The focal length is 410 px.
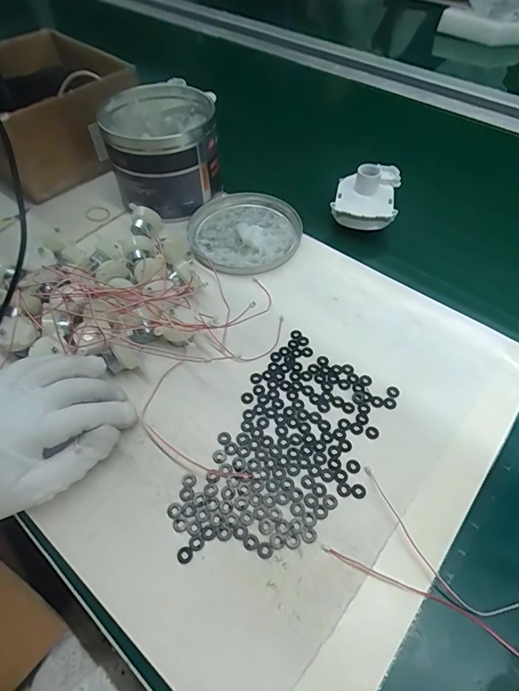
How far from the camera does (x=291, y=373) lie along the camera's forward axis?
14.45 inches

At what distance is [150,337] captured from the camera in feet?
1.238

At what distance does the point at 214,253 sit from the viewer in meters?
0.461

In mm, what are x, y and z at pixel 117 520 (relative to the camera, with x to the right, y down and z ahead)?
(-102, 125, 292)

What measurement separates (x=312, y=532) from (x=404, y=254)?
2.534ft

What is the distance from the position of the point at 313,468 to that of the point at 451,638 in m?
0.131

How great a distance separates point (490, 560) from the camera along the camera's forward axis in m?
0.277

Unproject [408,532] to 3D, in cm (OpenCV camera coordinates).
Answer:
(10.6, 13.3, 29.0)

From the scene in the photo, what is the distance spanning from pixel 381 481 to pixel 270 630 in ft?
0.414

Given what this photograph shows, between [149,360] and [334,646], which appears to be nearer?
[334,646]

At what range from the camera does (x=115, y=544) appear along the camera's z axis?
283 mm

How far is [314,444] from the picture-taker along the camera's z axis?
1.074 feet

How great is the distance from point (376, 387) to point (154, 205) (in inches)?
12.56

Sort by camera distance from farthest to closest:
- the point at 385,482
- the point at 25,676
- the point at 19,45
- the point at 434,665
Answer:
the point at 19,45, the point at 25,676, the point at 385,482, the point at 434,665

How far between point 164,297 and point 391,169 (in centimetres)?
32.3

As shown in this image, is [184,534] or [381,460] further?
[381,460]

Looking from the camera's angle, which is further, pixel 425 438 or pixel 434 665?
pixel 425 438

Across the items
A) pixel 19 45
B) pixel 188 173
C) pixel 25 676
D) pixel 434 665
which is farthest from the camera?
pixel 19 45

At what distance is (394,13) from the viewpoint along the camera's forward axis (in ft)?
4.356

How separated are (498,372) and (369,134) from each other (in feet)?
2.150

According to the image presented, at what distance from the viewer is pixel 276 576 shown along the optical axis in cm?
27.2

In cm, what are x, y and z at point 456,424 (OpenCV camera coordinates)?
(16.2, 6.5, 33.6)

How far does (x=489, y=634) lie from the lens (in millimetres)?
253
